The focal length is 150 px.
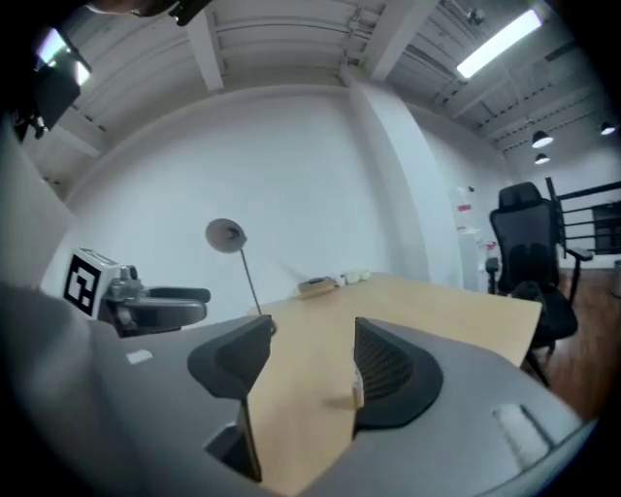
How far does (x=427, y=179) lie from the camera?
0.969 m

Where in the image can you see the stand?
[358, 390]

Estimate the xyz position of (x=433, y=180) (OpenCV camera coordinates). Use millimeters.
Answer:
(1028, -572, 982)

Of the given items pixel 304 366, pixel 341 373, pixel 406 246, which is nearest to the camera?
pixel 341 373

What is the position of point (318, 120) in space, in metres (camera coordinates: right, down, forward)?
(0.054, -1.140, 1.087)

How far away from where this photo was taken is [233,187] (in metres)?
0.946

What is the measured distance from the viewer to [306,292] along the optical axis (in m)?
0.892

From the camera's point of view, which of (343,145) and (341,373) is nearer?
(341,373)

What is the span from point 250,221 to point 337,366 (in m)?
0.944

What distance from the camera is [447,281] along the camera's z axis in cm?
94.6

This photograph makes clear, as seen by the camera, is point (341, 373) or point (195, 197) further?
point (195, 197)

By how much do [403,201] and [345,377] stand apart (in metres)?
1.180

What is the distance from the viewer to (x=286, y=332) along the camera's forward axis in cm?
53.4

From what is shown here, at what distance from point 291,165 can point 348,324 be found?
1090 millimetres

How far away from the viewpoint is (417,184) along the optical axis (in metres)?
0.944

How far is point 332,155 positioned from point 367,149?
0.370 meters

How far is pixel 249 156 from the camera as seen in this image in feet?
3.191

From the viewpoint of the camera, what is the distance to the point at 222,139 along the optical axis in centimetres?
93.5
